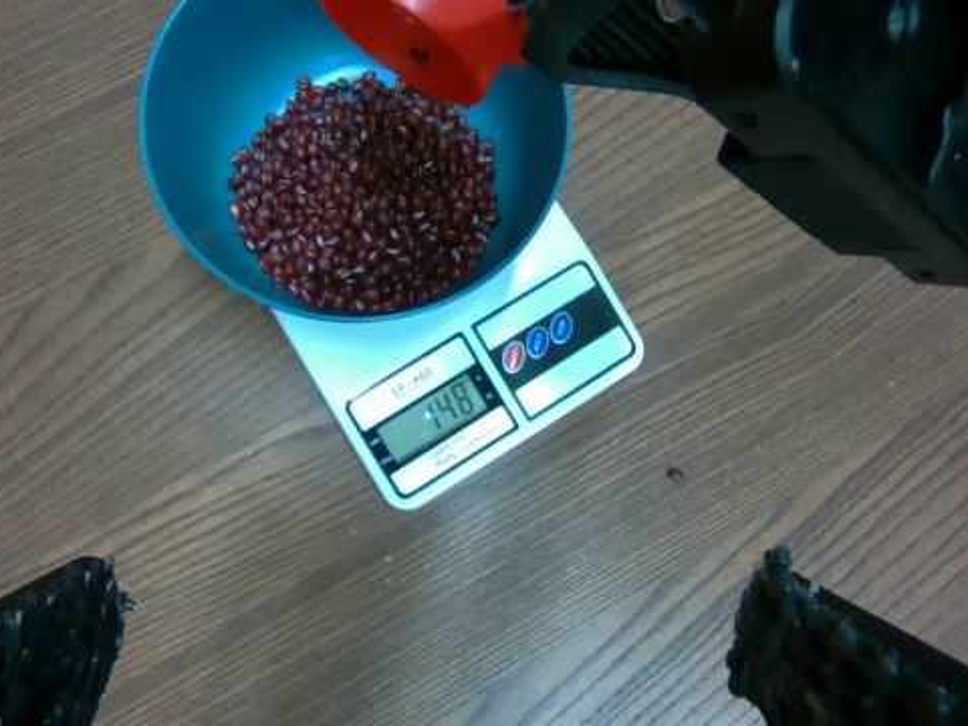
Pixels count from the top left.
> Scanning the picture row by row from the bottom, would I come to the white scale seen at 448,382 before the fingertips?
No.
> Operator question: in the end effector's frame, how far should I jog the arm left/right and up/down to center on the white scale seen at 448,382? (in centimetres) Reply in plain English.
To line the gripper up with the white scale seen at 448,382 in its own frame, it should move 0.4 centimetres to the right and 7.7 centimetres down.
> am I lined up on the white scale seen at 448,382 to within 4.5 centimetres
No.
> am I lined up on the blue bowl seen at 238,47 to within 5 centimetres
No.
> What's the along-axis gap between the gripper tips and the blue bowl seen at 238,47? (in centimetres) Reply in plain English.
Depth-wise, along the approach, the blue bowl seen at 238,47 lies in front of the fingers by 25.1 centimetres.
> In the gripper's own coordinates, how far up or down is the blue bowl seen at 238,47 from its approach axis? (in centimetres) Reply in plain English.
In the end effector's frame, the vertical correction needed to align with the blue bowl seen at 238,47 is 7.2 centimetres up.
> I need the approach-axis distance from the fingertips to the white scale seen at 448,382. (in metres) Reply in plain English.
Projected onto the approach axis, the distance from the fingertips to the white scale seen at 448,382 comes to 0.215 metres.
